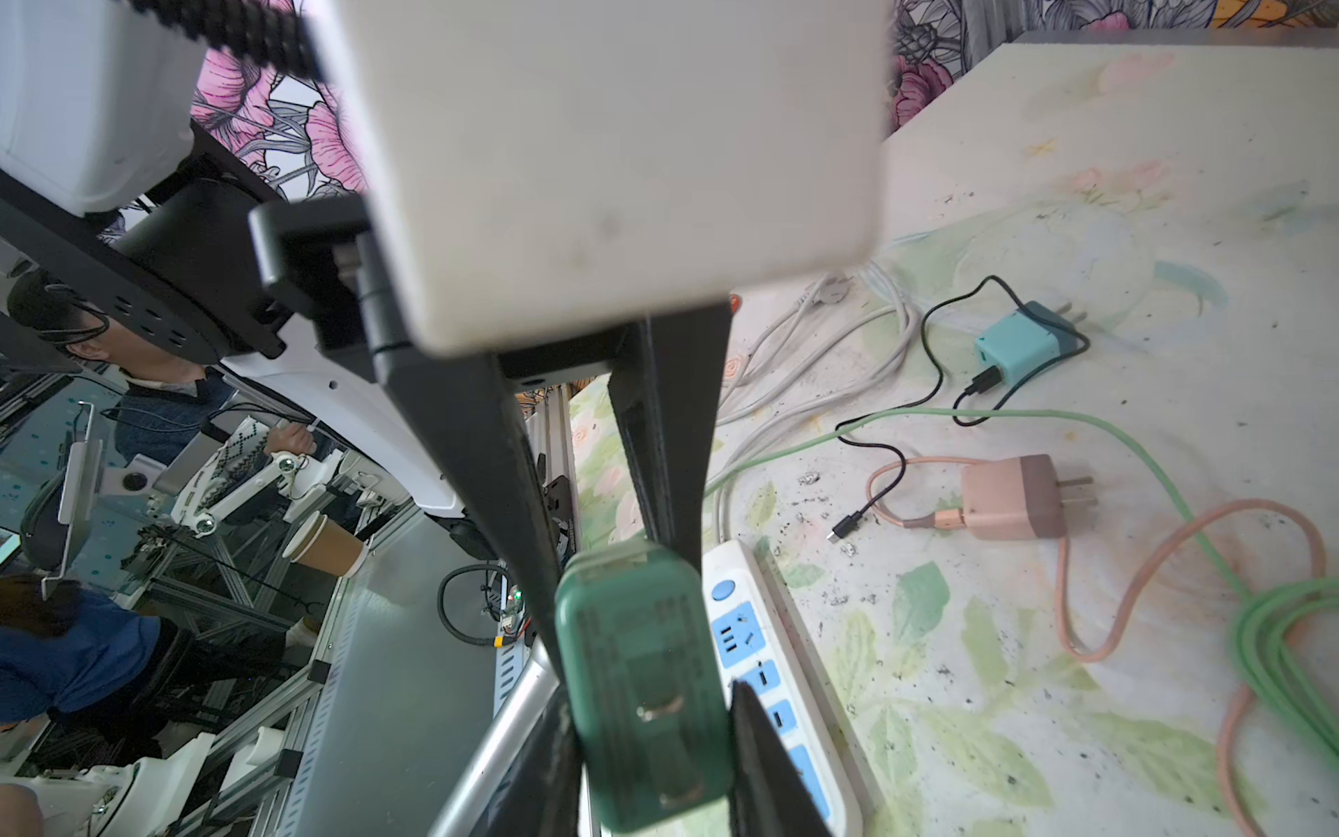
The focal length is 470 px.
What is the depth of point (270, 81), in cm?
49.7
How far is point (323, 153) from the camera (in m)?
0.542
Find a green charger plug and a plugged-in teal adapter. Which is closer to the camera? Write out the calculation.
Green charger plug: pixel (634, 629), depth ≈ 8.1 cm
Plugged-in teal adapter: pixel (1015, 344), depth ≈ 32.5 cm
Depths: 8.1 < 32.5
Closer: green charger plug
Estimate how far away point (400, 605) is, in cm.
69.6
